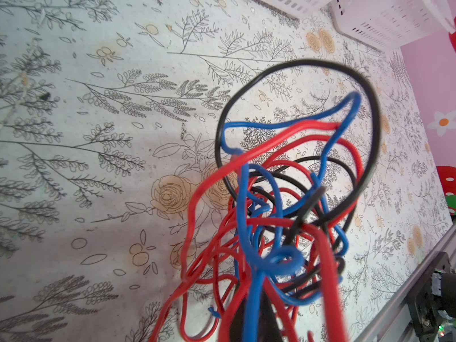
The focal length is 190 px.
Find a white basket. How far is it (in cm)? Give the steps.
Position in the image: (387, 24)
Edges: (334, 25), (454, 25)
Size in the image = 454 - 334 = 120 px
True size ≈ 19.3 cm
Distance = focal length * true size / size in the image = 190 * 19.3 / 120 = 30.6 cm
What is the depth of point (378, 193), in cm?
29.9
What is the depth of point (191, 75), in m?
0.16
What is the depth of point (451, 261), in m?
0.42
